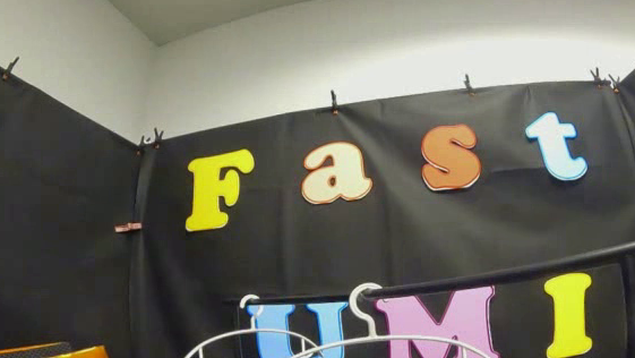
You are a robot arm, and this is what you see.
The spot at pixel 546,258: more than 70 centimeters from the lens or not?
yes

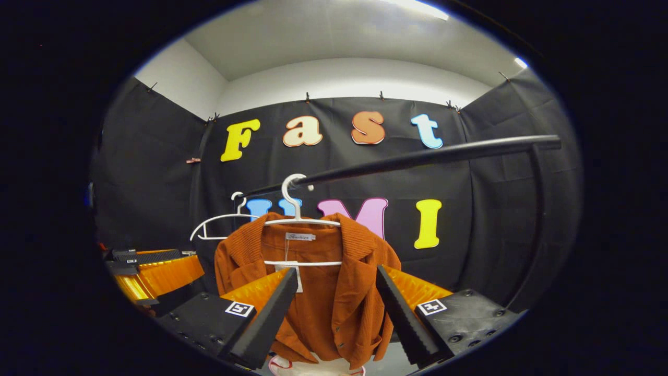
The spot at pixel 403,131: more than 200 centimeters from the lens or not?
no

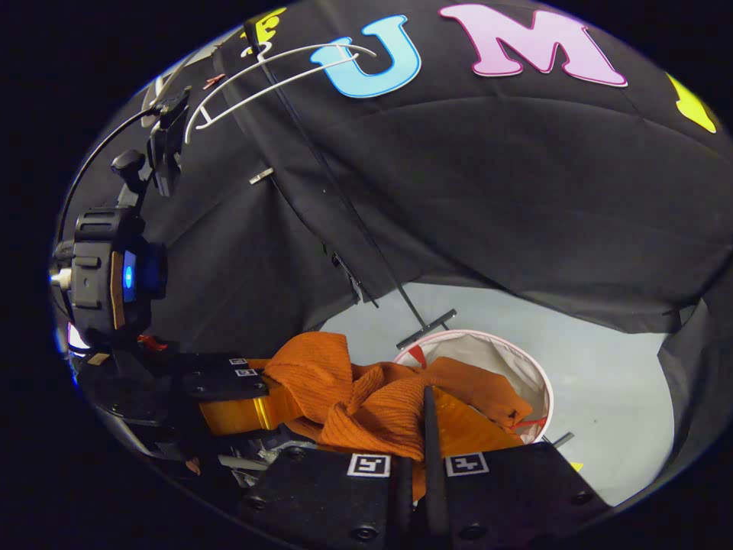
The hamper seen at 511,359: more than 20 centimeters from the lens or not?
yes

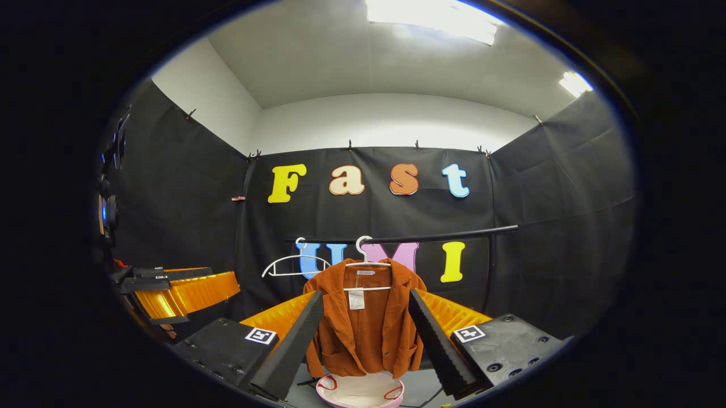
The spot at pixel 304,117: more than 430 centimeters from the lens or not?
no

